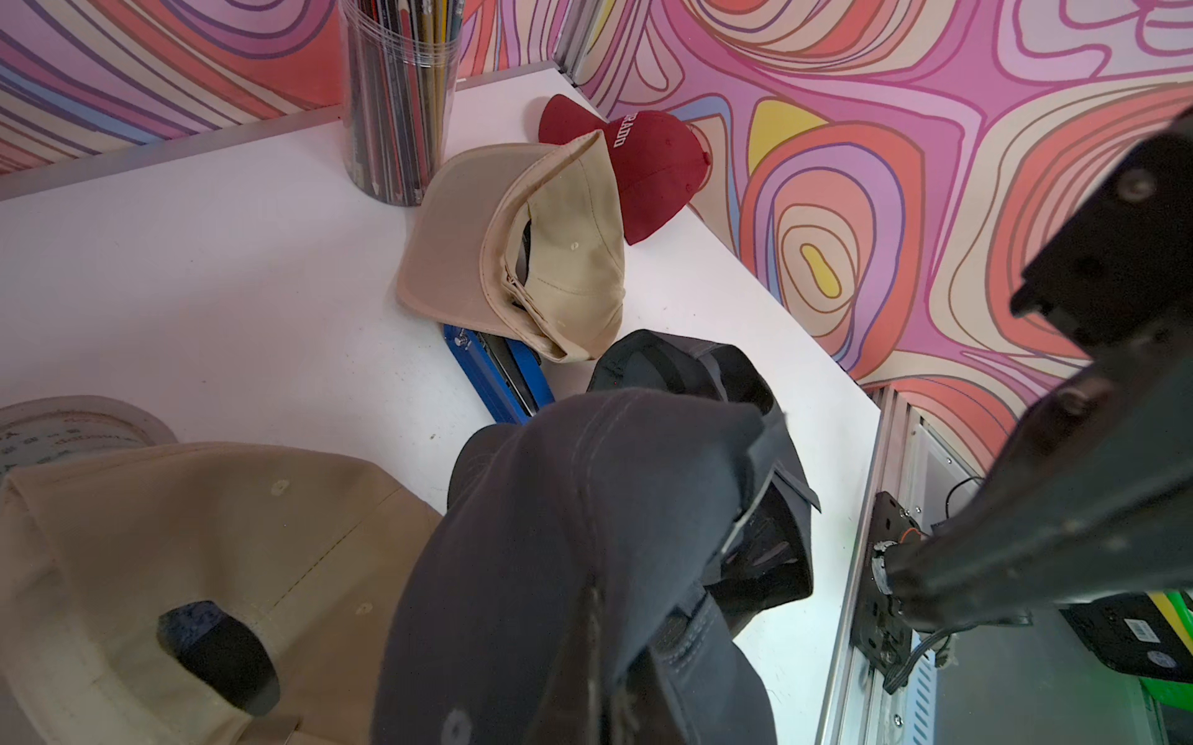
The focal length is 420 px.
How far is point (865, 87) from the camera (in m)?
0.507
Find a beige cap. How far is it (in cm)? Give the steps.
Position in the image: (499, 187)
Edges: (401, 268), (623, 241)
Size in pixels = sqrt((623 - 401)^2 + (268 - 241)^2) = 224 px
Physical size: about 22.1 cm
Distance from the camera = focal length * physical size / size in pixels = 420 * 22.1 / 224 = 41.4 cm
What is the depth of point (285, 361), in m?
0.309
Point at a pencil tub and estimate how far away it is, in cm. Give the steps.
Position in the image: (399, 68)
Edges: (343, 103), (450, 103)
Size in pixels = 450 - 343 = 107 px
Physical size: about 8.5 cm
Distance from the camera = focal length * physical size / size in pixels = 420 * 8.5 / 107 = 33.4 cm
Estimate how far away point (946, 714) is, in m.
0.432
